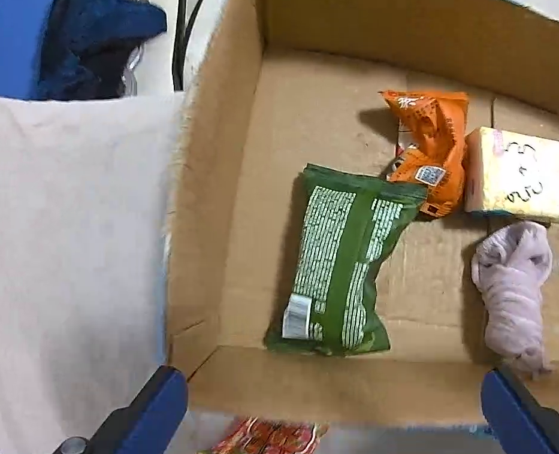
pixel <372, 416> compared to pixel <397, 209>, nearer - pixel <372, 416>
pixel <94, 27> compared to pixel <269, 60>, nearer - pixel <269, 60>
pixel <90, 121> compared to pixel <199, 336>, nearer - pixel <199, 336>
